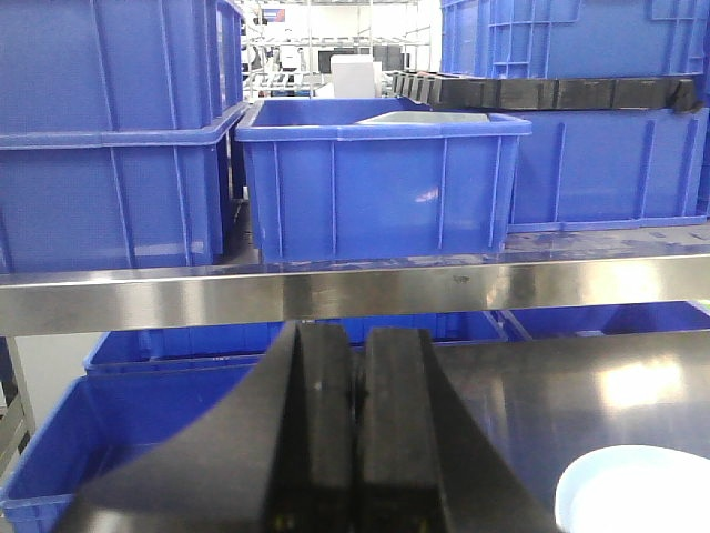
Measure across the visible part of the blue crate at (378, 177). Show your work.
Real size ~ 31.1 cm
Opposite edges: (248, 181), (512, 173)
Size in the image = sqrt((512 - 248)**2 + (181 - 173)**2) = 264 px
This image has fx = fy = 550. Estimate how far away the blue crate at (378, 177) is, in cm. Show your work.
Distance from the camera = focal length * real size / size in the image = 550 * 31.1 / 264 = 64.8 cm
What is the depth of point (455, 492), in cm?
6.8
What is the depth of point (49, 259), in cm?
63.2
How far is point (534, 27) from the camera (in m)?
0.721
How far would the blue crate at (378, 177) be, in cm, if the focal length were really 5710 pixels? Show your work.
Distance from the camera = focal length * real size / size in the image = 5710 * 31.1 / 264 = 672.7 cm
